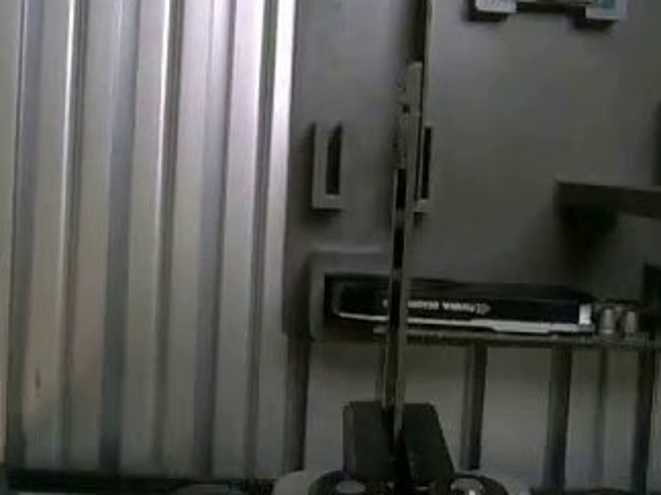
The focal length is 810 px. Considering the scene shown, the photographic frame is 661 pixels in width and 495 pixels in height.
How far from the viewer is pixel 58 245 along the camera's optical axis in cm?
33.3

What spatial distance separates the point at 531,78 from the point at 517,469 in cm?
17.0

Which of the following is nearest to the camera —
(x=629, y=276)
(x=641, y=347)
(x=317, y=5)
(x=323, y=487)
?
(x=323, y=487)

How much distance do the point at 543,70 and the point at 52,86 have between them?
0.205 metres

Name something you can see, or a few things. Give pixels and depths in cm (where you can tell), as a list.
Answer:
- grey fixture plate (529, 125): 33.7 cm
- table (80, 104): 32.8 cm
- ram (400, 208)

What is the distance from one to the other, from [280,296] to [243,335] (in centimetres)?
2.3

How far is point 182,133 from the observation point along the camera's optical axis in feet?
1.093

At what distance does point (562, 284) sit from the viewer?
34.4cm

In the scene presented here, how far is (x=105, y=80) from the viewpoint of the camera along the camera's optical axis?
0.328 meters

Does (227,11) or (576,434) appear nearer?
(227,11)

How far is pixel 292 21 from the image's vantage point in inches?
12.98

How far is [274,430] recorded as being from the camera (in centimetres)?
34.9

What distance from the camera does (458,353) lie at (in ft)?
1.165

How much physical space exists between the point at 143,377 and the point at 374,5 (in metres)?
0.184

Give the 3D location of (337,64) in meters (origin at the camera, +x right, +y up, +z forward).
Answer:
(0.003, 0.076, 0.328)

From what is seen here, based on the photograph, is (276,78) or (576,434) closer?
(276,78)

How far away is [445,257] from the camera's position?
338 mm

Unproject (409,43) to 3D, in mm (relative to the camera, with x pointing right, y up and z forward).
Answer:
(33, 85, 329)
